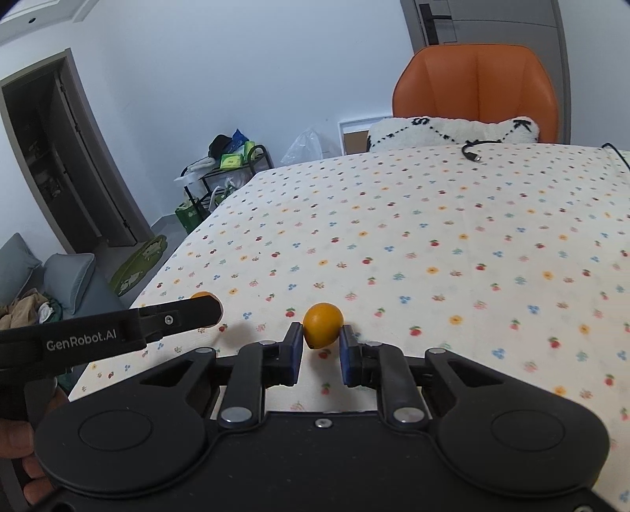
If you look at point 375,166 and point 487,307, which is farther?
point 375,166

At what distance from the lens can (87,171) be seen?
2016 mm

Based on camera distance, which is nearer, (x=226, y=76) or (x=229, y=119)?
(x=226, y=76)

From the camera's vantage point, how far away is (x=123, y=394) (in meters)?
0.05

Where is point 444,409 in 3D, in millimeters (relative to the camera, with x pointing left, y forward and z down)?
(-32, 66, 40)

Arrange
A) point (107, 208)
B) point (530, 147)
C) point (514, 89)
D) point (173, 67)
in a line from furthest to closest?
point (107, 208) → point (173, 67) → point (514, 89) → point (530, 147)

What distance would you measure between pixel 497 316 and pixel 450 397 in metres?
0.12

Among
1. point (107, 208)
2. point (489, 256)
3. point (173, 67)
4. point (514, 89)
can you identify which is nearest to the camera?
point (489, 256)

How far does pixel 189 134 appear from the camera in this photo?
6.051ft

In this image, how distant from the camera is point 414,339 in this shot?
165mm

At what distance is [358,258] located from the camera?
23.9 cm

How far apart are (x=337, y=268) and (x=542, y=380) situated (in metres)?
0.17

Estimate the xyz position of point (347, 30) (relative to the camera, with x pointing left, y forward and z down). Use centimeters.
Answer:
(-12.4, 119.9, -120.4)

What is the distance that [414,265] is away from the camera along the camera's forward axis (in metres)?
0.21

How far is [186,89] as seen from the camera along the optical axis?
5.276 ft

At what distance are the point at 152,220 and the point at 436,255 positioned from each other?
2.88m

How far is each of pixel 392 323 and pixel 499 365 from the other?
0.07 m

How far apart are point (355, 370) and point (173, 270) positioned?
0.931 ft

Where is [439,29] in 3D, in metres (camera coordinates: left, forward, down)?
(-0.584, 1.051, -1.156)

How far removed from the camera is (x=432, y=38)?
43.11 inches

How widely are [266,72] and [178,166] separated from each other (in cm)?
107.8

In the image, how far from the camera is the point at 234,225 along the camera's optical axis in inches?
13.92

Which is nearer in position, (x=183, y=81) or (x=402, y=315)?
(x=402, y=315)
